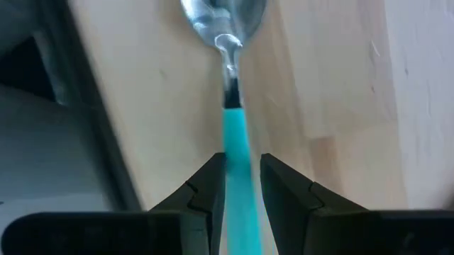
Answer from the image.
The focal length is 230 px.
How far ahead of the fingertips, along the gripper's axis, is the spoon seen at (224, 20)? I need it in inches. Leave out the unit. 0.7
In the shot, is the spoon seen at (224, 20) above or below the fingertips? above
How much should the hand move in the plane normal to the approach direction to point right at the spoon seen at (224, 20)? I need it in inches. 0.4 to the left and 2.5 up
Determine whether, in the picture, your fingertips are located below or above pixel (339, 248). above
